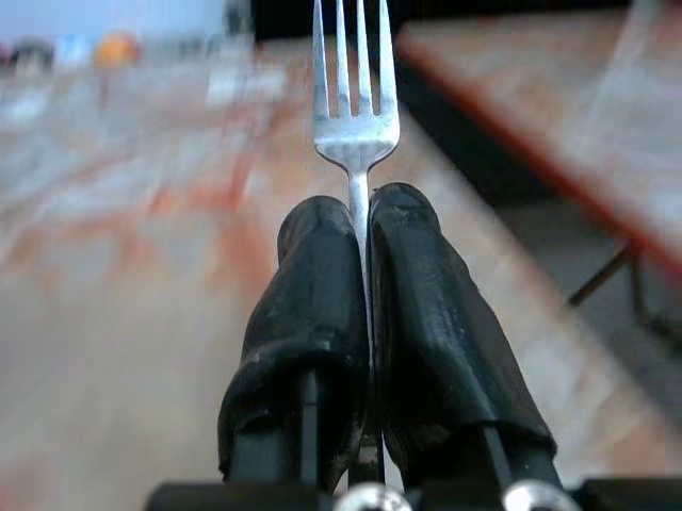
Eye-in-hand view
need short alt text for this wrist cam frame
Gripper holding a fork above a worn surface
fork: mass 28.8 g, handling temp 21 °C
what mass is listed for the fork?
28.8 g
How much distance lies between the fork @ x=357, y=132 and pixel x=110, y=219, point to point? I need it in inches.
Roughly 9.8 inches
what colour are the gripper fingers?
The gripper fingers are black.
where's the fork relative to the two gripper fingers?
Between them
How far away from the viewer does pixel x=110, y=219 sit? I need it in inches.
Roughly 11.8 inches
